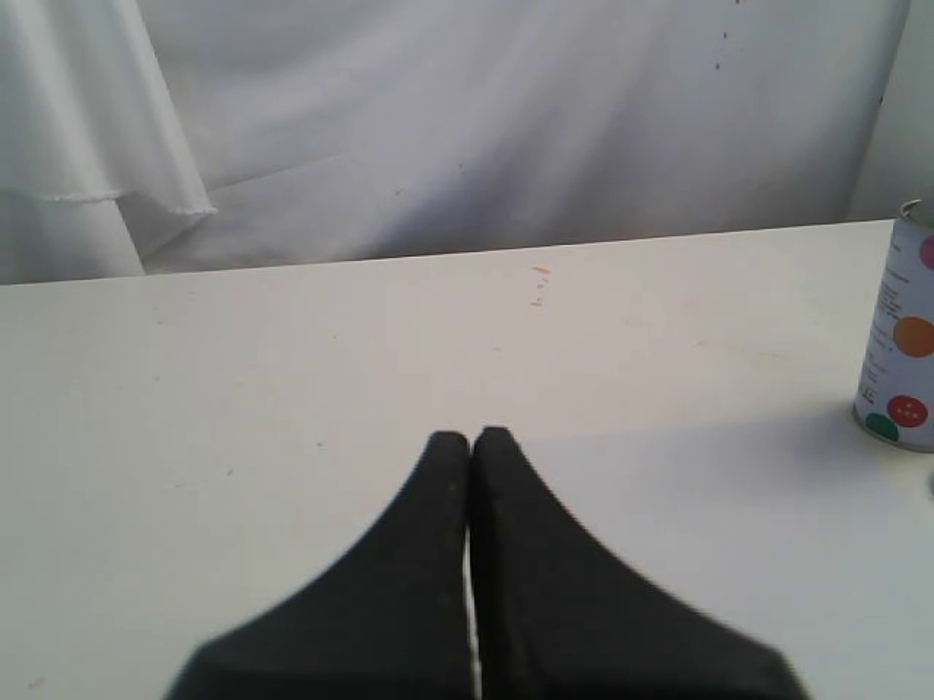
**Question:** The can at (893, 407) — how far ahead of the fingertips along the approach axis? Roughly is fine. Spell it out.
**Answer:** two hundred sixty-nine millimetres

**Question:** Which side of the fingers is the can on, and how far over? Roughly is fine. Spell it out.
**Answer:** two hundred forty-three millimetres right

